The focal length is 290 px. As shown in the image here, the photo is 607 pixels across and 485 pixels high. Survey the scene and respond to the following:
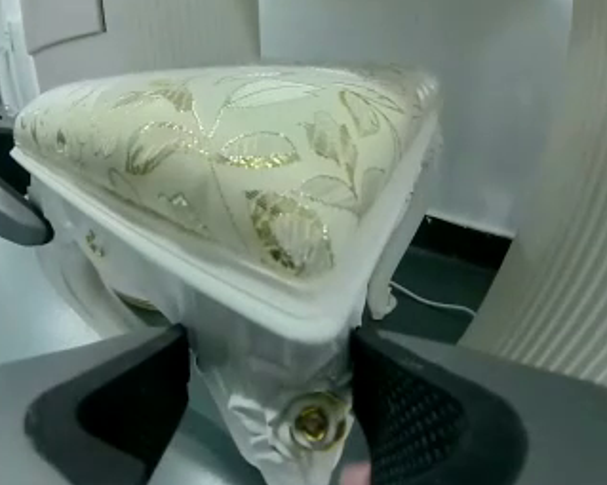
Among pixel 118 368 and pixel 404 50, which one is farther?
pixel 404 50

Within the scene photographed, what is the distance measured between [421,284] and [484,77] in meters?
0.43

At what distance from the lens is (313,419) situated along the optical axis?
0.08 metres

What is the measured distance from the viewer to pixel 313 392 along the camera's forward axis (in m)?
0.08

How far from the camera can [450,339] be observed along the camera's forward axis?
48.7 cm

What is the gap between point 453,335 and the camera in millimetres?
494

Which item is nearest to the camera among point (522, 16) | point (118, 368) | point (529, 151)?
point (118, 368)

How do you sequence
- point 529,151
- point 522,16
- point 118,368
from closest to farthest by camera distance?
point 118,368 < point 522,16 < point 529,151

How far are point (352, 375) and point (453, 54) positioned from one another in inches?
23.34

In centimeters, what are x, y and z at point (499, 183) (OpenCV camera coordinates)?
(41.9, -11.0, 54.8)

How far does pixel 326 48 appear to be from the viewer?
1.790ft

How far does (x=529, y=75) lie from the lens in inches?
15.88

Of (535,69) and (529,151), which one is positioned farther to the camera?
(529,151)

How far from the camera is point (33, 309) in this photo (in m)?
0.45

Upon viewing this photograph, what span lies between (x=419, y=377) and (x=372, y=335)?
2.1 centimetres

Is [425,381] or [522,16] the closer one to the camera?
[425,381]

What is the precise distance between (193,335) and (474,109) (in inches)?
24.27

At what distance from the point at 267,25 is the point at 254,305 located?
2.358 feet

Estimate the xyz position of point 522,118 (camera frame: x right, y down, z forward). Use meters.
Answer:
(0.430, -0.218, 0.455)

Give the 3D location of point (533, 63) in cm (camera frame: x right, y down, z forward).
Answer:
(43.3, -30.1, 38.8)

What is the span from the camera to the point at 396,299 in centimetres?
56.1

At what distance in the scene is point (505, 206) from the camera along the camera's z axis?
0.56m

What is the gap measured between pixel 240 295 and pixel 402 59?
60.7 centimetres
